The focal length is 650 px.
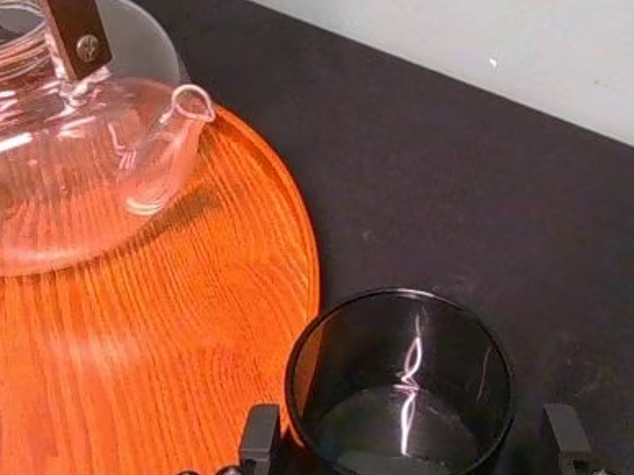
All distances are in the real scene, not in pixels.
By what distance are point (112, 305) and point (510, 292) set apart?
0.558 ft

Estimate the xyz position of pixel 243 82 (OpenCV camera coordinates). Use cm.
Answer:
(-4.4, -9.5, 40.1)

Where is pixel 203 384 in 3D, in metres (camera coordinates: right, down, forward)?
(-0.042, 0.056, 0.252)

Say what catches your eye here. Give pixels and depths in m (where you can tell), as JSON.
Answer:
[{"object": "dark cylindrical glass", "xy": [398, 393]}, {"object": "round orange-brown wooden tray", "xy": [228, 262], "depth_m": 0.293}]

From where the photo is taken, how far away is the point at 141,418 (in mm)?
244

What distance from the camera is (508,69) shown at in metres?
0.367

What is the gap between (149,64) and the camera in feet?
0.908

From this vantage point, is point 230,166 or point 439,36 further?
point 439,36

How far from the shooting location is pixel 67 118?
0.253 meters

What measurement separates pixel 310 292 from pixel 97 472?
10.2cm

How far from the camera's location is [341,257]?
297 mm

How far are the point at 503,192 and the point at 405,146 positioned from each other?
0.201 feet

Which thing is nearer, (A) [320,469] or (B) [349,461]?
(A) [320,469]

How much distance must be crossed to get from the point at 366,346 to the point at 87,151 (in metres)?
0.131

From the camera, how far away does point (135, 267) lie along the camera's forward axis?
29.5 centimetres

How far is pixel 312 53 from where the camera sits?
422mm

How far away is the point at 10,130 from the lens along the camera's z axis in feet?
0.821

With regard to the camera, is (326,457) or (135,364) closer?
(326,457)
